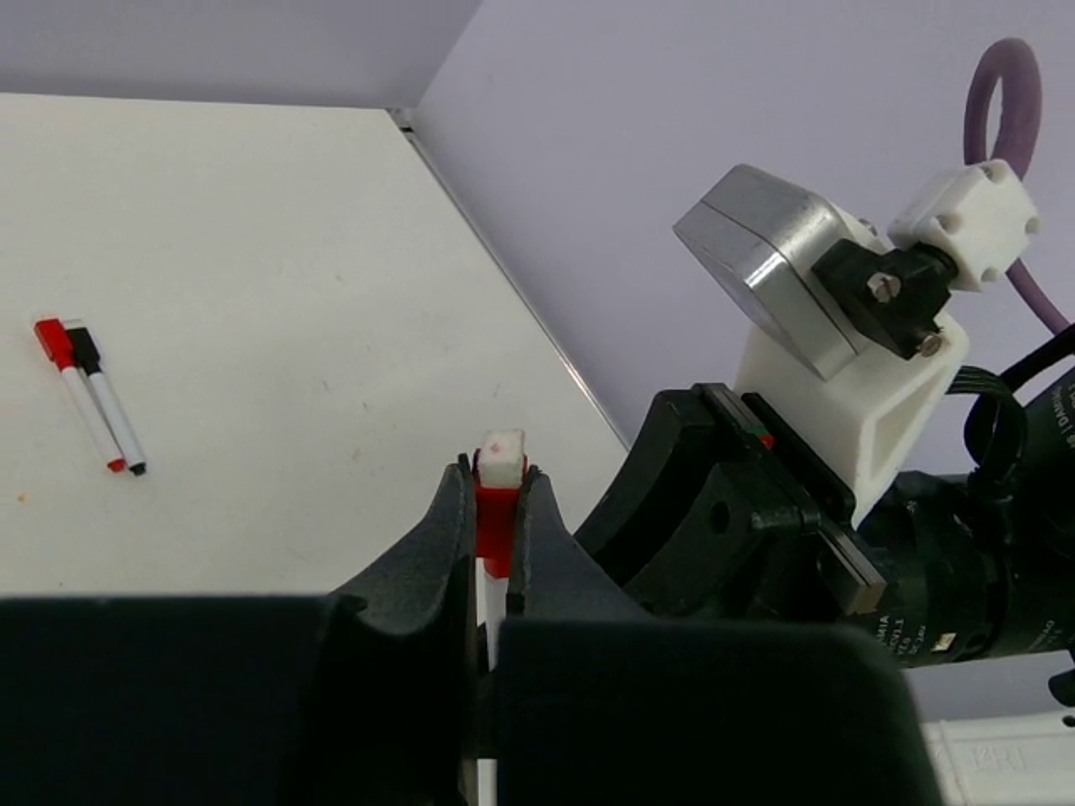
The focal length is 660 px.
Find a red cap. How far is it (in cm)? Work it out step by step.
Position in the image: (51, 331)
Endpoints: (44, 319), (68, 367)
Size in the image = √((68 − 44)² + (367 − 319)²) = 54 px
Actual size ≈ 3.3 cm
Distance from the camera = focal length × actual size ÷ size in the image = 660 × 3.3 ÷ 54 = 40.3 cm
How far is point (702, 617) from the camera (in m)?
0.15
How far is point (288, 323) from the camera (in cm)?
53.6
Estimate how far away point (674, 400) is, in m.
0.18
